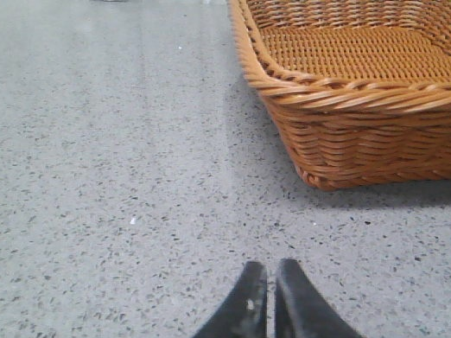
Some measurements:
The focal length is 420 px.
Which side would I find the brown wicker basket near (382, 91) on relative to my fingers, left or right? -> Hmm, right.
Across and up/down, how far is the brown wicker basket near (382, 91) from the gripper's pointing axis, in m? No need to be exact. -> Go 0.05 meters right and 0.05 meters up.
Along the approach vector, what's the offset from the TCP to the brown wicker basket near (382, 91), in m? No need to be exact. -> Roughly 0.08 meters ahead of the tips.
